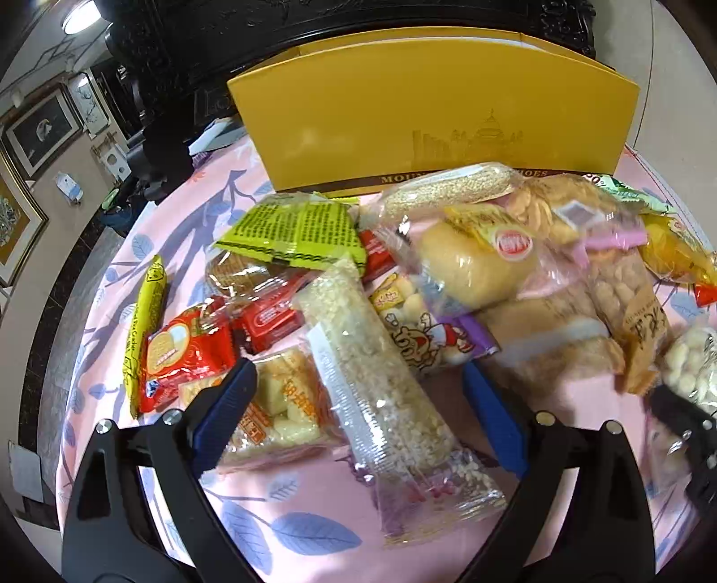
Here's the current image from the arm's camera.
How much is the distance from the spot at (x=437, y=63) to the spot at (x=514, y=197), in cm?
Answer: 10.4 centimeters.
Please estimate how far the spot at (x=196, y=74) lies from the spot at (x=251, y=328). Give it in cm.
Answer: 47.0 centimeters.
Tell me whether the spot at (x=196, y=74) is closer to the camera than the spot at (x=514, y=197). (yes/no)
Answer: No.
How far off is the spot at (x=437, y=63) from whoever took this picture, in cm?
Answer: 12.1 centimeters.
